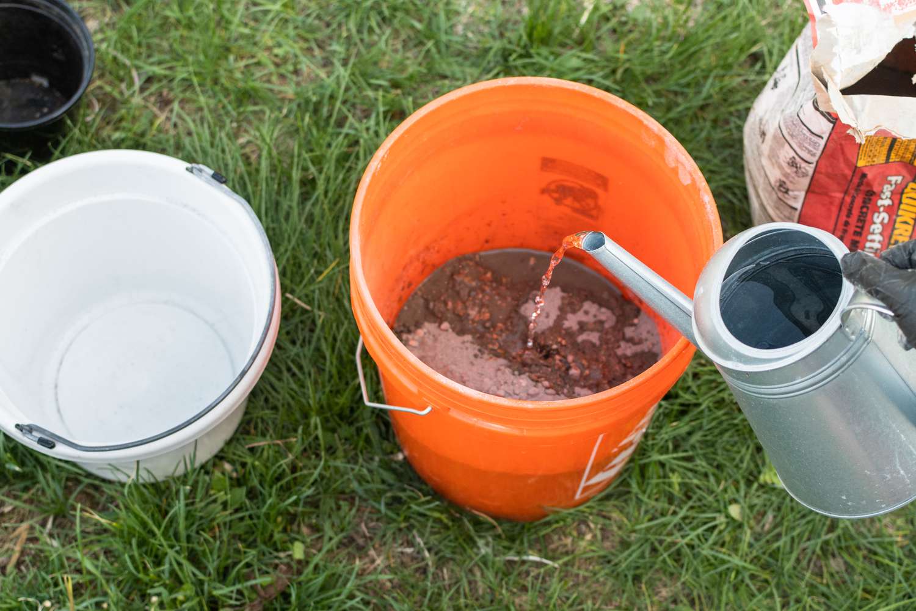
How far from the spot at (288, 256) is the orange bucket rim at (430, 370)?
The direct distance between the orange bucket rim at (430, 370) and the spot at (288, 256) works out to 1.2 ft.
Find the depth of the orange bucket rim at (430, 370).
From the viewpoint of this photo, the orange bucket rim at (430, 370) is 3.1 ft away.
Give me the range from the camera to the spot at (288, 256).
From the lens, the spot at (288, 256) is about 4.2 ft away.
